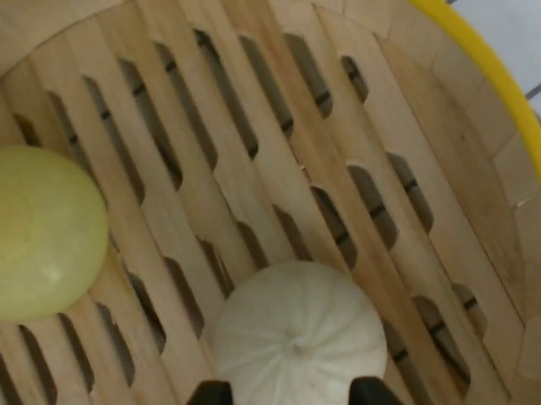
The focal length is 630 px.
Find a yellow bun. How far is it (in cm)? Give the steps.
Location: (19, 217)
Edges: (0, 148), (34, 318)
Size in pixels = √((34 − 0)² + (318 − 148)²) = 173 px
Physical size ≈ 5.5 cm
Distance from the camera = focal length × physical size ÷ size in pixels = 630 × 5.5 ÷ 173 = 20.0 cm
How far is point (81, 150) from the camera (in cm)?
23.6
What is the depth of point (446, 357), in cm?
21.3
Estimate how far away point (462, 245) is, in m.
0.21
